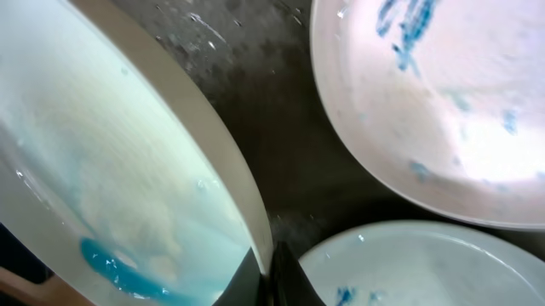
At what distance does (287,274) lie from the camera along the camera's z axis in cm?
6.8

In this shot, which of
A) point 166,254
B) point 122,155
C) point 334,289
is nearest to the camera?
point 122,155

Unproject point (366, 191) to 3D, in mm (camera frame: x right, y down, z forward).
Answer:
(61, 25, 175)

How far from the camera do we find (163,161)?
0.308 feet

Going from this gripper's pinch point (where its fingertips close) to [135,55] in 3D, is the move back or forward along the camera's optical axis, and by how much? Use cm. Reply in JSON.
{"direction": "back", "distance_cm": 3.7}

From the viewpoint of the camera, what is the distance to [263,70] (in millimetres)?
176

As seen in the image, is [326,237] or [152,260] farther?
[326,237]

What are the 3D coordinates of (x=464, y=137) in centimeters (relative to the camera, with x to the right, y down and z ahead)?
(10.3, -0.8, 14.5)

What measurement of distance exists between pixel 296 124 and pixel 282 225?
0.244 ft

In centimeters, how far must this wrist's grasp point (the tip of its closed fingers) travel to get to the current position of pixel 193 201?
3.2

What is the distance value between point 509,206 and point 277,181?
13.3 centimetres

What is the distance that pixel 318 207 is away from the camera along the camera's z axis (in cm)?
18.7

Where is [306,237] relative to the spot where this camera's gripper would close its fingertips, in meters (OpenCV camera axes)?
(0.026, 0.026, 0.101)

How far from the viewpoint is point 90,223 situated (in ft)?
0.482

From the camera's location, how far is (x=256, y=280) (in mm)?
66

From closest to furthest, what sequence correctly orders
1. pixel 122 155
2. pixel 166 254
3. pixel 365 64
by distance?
pixel 122 155 < pixel 166 254 < pixel 365 64

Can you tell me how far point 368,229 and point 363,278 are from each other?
38mm

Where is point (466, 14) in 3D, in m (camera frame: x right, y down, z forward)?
(0.096, -0.067, 0.134)

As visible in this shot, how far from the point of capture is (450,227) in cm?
15.8

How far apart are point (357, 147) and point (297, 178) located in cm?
4.5

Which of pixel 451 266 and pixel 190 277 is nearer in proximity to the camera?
pixel 190 277

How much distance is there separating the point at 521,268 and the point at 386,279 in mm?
72

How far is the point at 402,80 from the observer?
0.152 meters

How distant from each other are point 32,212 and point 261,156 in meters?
0.137

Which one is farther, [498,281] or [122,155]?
[498,281]

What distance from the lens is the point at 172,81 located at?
0.063 metres

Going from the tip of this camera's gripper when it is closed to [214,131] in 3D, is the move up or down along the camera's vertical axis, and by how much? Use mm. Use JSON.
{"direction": "up", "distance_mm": 40}
